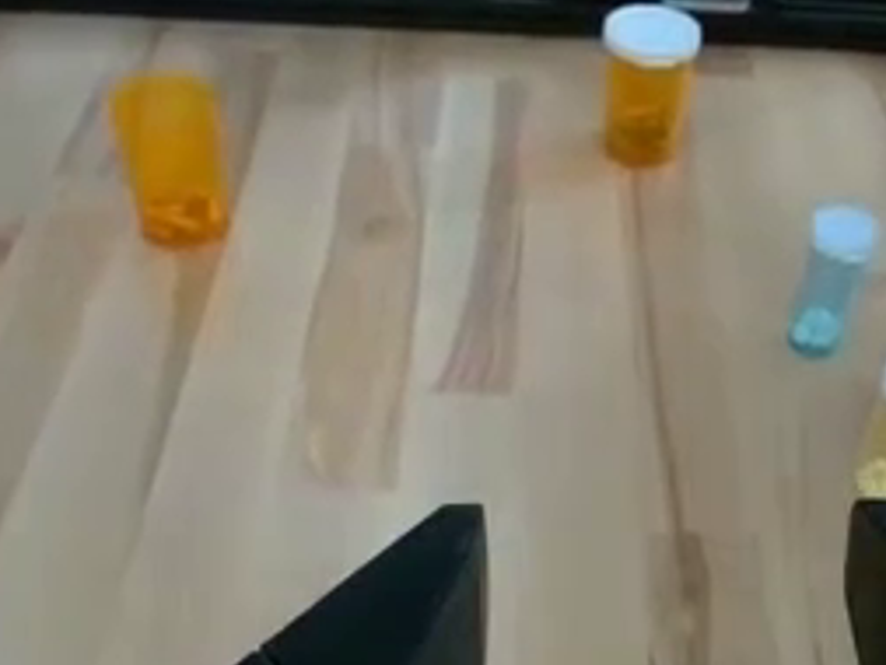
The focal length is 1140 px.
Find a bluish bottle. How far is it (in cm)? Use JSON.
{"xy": [845, 225], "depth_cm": 44.5}
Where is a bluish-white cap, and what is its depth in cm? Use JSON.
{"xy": [649, 33], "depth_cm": 53.3}
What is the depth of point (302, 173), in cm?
54.3
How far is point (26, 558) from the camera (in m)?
0.382
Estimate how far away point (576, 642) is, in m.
0.374
